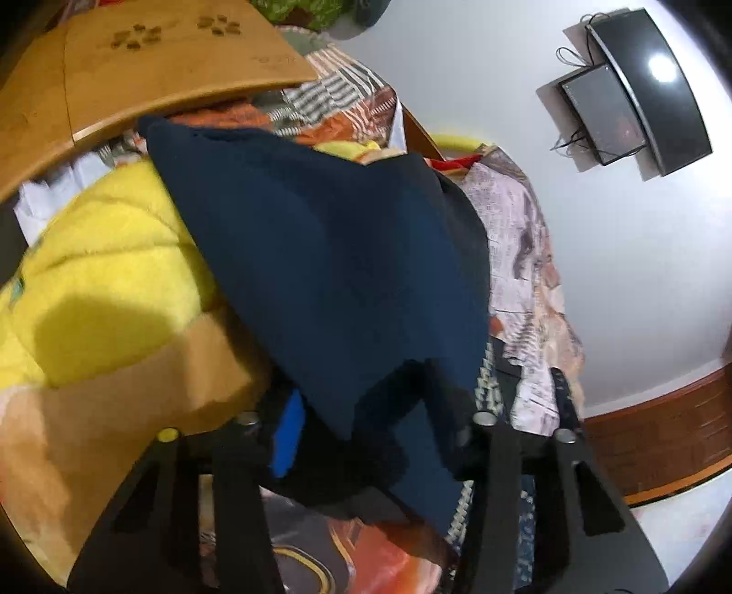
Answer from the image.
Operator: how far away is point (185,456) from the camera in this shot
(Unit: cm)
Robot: approx. 5.8 cm
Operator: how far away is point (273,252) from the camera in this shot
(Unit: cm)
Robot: approx. 11.9 cm
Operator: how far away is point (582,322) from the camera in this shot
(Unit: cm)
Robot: approx. 130.7 cm
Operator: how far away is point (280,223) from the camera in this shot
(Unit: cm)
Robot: approx. 12.8 cm
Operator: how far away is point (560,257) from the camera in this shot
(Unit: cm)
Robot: approx. 117.4 cm
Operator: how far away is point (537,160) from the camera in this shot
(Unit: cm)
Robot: approx. 96.0 cm
